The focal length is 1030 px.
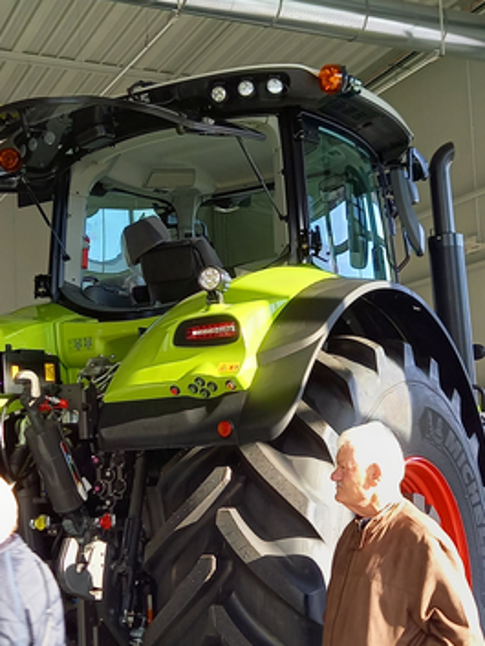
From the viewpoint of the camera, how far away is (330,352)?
10.2ft

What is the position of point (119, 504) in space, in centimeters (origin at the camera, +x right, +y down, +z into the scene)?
(-38, 56, 316)

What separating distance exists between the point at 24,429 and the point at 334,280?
1051mm

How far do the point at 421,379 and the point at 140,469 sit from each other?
3.20 feet

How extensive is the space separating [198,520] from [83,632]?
1.99ft

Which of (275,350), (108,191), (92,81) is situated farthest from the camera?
(92,81)

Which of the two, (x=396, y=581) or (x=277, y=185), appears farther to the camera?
(x=277, y=185)

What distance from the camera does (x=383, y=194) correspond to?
4.44 meters

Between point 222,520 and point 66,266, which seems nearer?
point 222,520

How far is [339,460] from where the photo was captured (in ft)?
8.04

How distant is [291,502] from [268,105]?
155 cm

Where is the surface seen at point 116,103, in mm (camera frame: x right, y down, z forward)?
(-427, -742, 3508)

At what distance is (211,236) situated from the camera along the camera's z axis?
394 centimetres

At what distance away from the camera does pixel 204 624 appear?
2.68 meters

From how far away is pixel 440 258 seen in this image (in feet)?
15.5

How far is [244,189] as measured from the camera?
3.85 meters

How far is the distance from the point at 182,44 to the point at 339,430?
9.51 metres

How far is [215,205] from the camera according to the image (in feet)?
12.9

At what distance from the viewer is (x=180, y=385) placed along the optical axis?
271 centimetres

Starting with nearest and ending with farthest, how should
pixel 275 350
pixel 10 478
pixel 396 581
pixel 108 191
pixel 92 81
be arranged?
pixel 396 581, pixel 275 350, pixel 10 478, pixel 108 191, pixel 92 81

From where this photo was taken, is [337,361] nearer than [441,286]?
Yes

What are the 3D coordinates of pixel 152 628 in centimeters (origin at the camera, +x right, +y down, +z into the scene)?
(-24, 81, 272)

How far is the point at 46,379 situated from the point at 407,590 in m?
1.64
